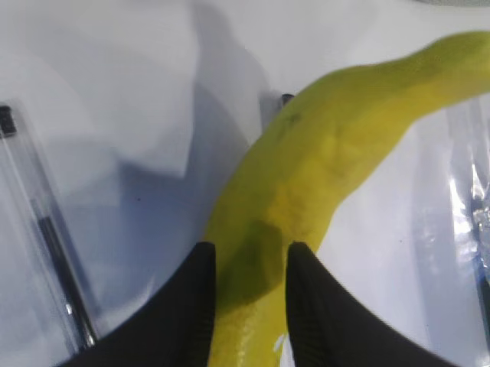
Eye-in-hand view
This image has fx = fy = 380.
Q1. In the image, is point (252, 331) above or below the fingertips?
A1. below

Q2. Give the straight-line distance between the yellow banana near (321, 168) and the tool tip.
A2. 1.5 inches

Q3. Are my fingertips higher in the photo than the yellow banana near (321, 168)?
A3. no

